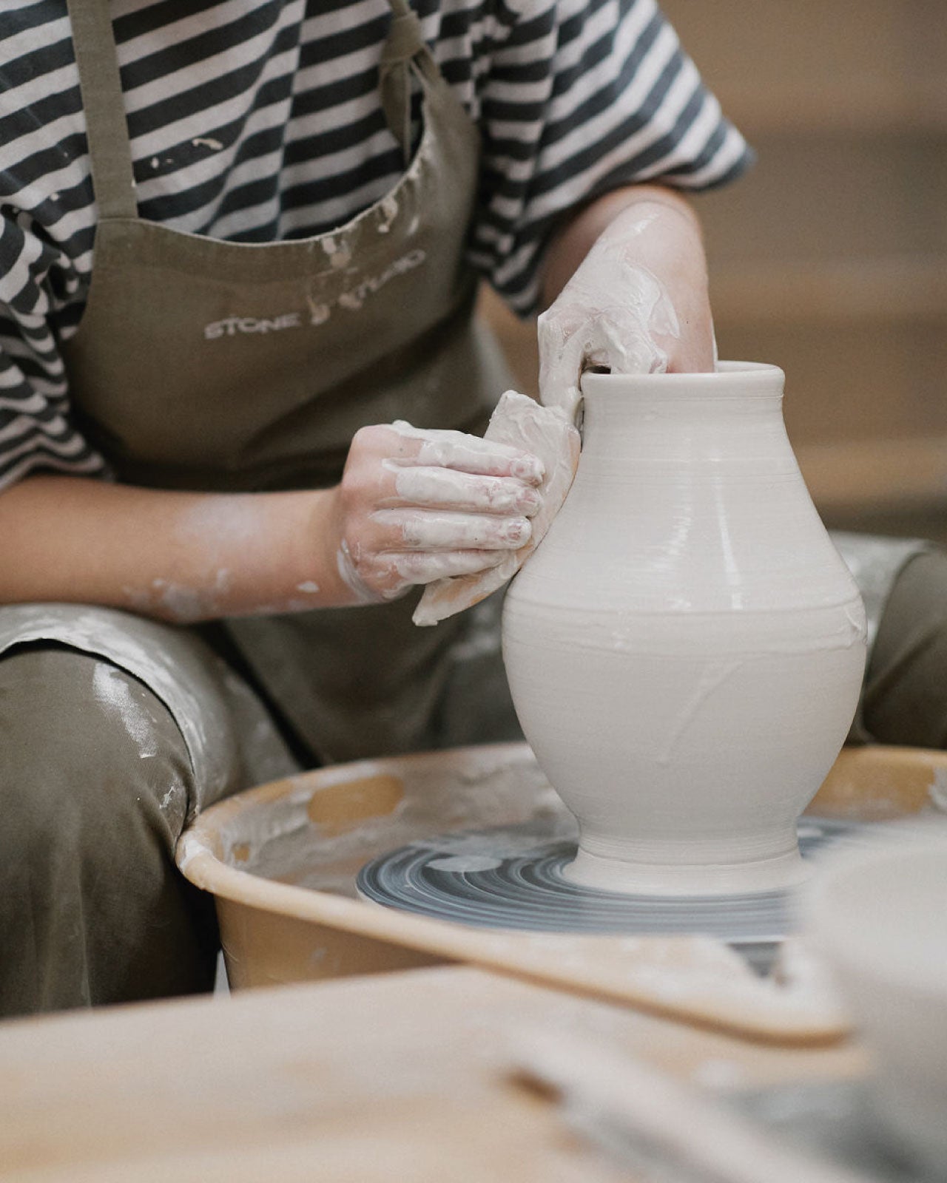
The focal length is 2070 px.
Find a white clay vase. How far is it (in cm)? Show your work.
Pixel: (683, 636)
Endpoints: (683, 892), (688, 376)
Size in the image = √((688 - 683)² + (892 - 376)²) = 516 px
Real size ≈ 24.5 cm
Distance = focal length · real size / size in the image = 2070 · 24.5 / 516 = 98.3 cm
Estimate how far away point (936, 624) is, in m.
1.216
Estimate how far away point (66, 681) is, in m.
1.041
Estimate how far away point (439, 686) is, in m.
1.358
